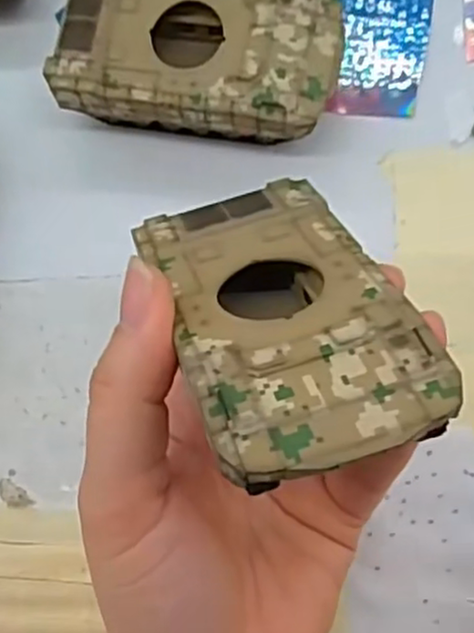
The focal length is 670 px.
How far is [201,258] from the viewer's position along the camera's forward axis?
177 millimetres

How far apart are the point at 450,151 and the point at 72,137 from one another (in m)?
0.138

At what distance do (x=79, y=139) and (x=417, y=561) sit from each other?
0.648 feet

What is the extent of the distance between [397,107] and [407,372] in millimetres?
162

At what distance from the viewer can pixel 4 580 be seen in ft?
0.710

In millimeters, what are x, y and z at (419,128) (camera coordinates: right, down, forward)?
(65, -62, 268)

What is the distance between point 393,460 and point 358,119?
0.142 m

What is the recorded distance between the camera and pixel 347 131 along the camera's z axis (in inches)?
10.61

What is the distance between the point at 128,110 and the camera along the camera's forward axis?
0.857 feet

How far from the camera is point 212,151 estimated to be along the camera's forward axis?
27.2 centimetres

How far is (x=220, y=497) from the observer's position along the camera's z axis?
0.621ft

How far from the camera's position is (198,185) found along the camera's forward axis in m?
0.270

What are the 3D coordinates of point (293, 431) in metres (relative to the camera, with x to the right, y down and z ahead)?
(0.011, 0.023, 0.126)

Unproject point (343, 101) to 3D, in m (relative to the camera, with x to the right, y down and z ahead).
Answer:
(0.039, -0.072, 0.275)

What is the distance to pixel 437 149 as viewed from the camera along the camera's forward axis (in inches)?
10.43

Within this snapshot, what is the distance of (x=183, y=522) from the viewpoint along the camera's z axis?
0.157 m
